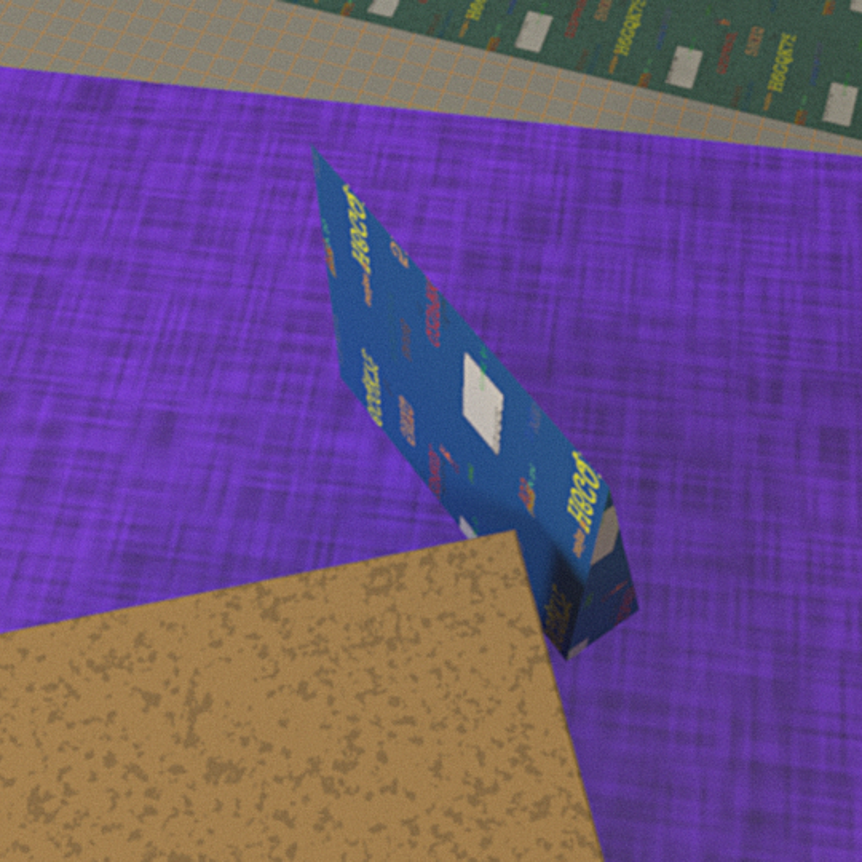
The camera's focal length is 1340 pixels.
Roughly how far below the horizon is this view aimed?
About 61 degrees.
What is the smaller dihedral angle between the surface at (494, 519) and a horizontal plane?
About 90 degrees.
